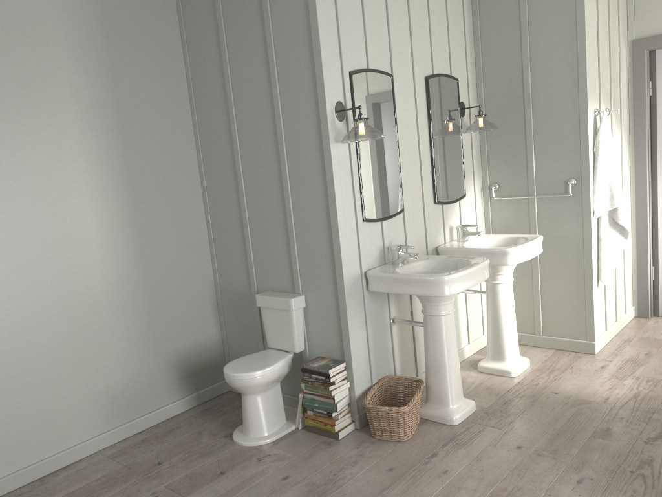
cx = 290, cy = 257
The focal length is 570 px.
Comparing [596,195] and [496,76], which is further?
[496,76]

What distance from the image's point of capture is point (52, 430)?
3.22m

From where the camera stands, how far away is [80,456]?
10.9 ft

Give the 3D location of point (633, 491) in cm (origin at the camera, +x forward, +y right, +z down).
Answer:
(247, 148, 101)

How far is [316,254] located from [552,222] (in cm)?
189

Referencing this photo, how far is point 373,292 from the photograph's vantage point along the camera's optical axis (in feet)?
11.2

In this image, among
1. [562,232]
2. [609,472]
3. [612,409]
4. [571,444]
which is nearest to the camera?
[609,472]

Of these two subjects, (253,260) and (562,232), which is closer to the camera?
(253,260)

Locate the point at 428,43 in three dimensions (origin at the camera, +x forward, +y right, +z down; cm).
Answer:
(376, 91, -140)

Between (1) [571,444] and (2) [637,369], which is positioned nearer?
(1) [571,444]

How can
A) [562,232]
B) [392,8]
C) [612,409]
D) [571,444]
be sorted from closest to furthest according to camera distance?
[571,444] → [612,409] → [392,8] → [562,232]

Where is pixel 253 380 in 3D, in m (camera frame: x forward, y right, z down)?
(3.21, -0.21, 0.69)

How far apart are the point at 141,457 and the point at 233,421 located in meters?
0.61

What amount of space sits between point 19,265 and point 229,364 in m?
1.28

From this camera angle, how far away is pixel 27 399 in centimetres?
312

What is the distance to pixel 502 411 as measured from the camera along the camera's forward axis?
10.9 feet

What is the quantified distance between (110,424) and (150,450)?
317 mm

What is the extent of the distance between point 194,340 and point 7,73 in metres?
1.97

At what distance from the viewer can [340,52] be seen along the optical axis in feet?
10.2

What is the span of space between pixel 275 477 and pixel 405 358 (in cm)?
120

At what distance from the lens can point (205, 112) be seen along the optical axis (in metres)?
3.74

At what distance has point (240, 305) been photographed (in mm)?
3879

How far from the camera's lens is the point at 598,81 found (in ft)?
12.9
